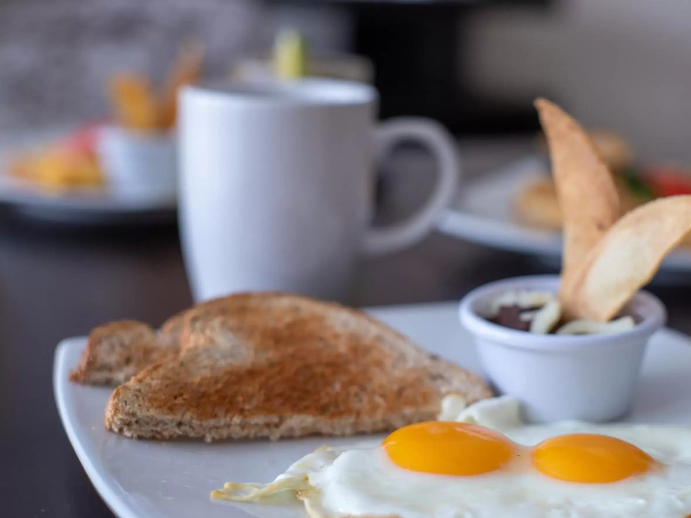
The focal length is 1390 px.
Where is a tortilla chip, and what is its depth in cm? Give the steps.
Position in the image: (578, 190)
Edge pixels: (562, 110), (574, 292)
Apparent size = √((574 − 562)² + (292 − 110)²) = 182 px
True size ≈ 6.6 cm
Distance = focal length × true size ÷ apparent size = 1390 × 6.6 ÷ 182 = 50.4 cm
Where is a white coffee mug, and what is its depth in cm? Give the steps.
Position in the image: (292, 184)
Edge pixels: (182, 208), (456, 153)
Apparent size = √((456 − 182)² + (208 − 153)²) = 279 px
True size ≈ 11.6 cm
Distance = focal length × true size ÷ apparent size = 1390 × 11.6 ÷ 279 = 57.8 cm
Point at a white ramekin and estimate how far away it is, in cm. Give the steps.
Position in the image: (562, 358)
Edge pixels: (464, 326), (639, 374)
Apparent size = √((639 − 464)² + (374 − 326)²) = 181 px
True size ≈ 6.3 cm
Distance = focal length × true size ÷ apparent size = 1390 × 6.3 ÷ 181 = 48.4 cm
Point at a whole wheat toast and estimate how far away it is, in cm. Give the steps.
Position in the image: (268, 374)
Edge pixels: (75, 370), (482, 381)
Apparent size = √((482 − 75)² + (381 − 370)²) = 407 px
True size ≈ 13.8 cm
Distance = focal length × true size ÷ apparent size = 1390 × 13.8 ÷ 407 = 47.1 cm
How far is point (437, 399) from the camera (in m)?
0.472
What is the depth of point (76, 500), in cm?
42.8
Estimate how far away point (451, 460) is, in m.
0.413
